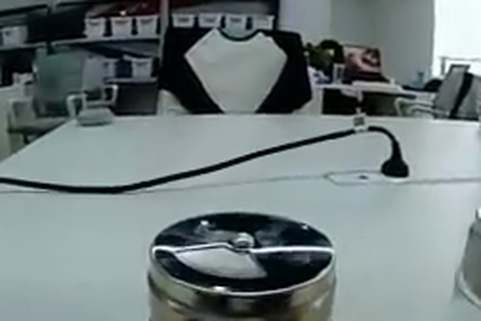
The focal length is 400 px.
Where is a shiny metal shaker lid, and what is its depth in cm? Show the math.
Location: (241, 281)
Edge pixels: (151, 294), (331, 294)
Apparent size = 331 - 151 = 180 px
Actual size ~ 3.7 cm
Depth = focal length * actual size / apparent size = 400 * 3.7 / 180 = 8.2 cm
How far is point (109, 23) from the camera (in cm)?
446.1
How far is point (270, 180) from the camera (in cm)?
44.4
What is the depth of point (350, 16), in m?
4.820
